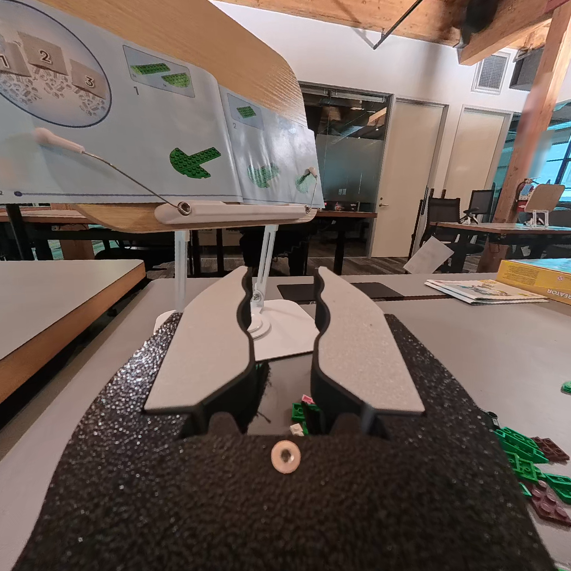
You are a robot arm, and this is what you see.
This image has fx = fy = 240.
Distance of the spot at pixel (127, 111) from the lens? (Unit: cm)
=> 19.1
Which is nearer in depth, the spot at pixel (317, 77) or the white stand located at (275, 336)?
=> white stand located at (275, 336)
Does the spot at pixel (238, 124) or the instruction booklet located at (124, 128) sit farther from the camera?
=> spot at pixel (238, 124)
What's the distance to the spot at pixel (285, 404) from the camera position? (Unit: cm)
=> 22.4
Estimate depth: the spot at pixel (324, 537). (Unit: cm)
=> 4.0
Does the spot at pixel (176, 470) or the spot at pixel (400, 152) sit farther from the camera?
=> spot at pixel (400, 152)
